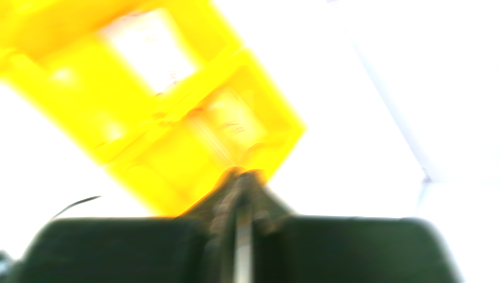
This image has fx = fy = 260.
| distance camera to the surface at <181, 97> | 23 centimeters |
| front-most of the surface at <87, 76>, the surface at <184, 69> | the surface at <87, 76> |
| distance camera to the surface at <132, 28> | 27 centimeters |
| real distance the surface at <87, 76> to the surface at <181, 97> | 11 centimeters |
